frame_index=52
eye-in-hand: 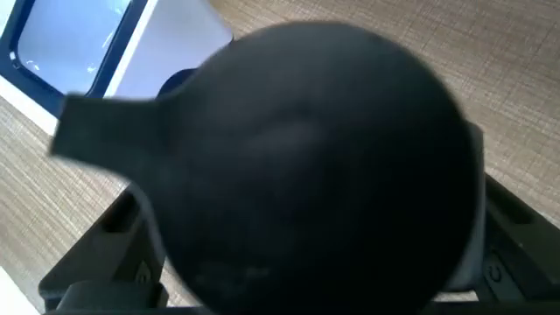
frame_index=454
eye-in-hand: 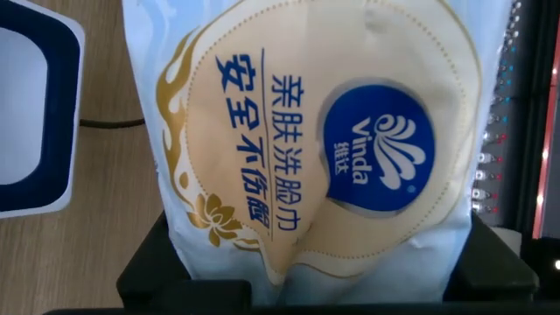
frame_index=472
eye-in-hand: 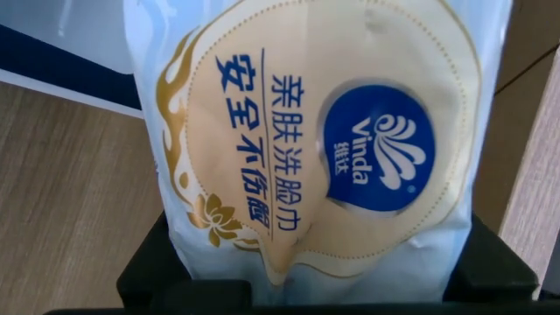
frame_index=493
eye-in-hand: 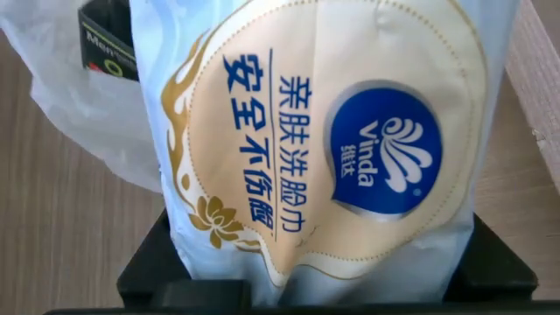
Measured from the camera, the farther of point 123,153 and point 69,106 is point 123,153.
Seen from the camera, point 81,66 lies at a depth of 0.204 m.
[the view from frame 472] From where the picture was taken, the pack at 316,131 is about 0.056 m away.
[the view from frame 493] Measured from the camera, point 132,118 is 0.206 m away.
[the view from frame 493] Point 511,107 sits 0.210 m from the camera.
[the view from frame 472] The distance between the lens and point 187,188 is 0.064 m.
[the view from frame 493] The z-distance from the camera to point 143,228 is 0.260 m.
